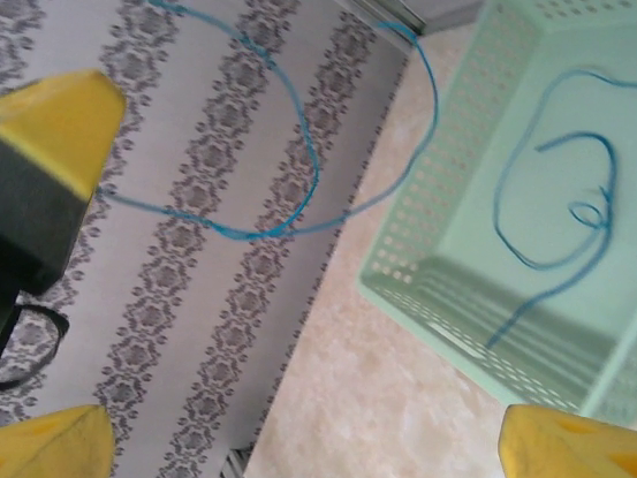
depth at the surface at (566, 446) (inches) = 2.8
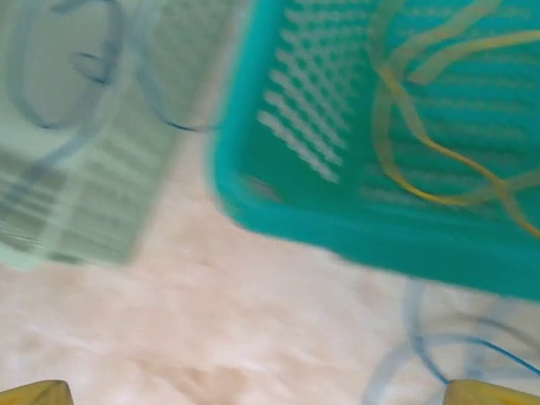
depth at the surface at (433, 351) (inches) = 9.5
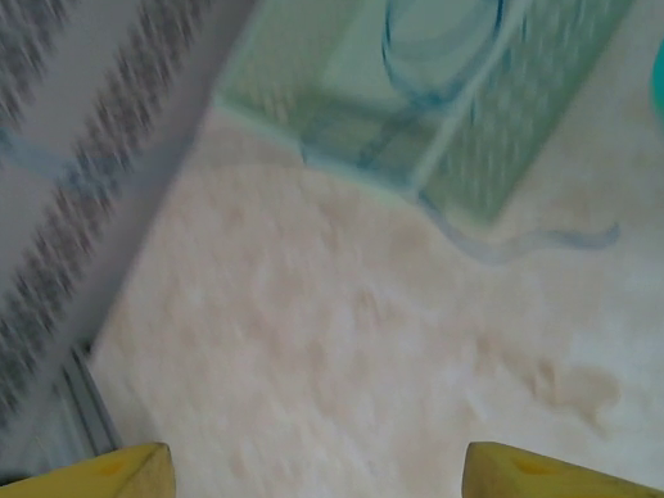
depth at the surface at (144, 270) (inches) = 23.6
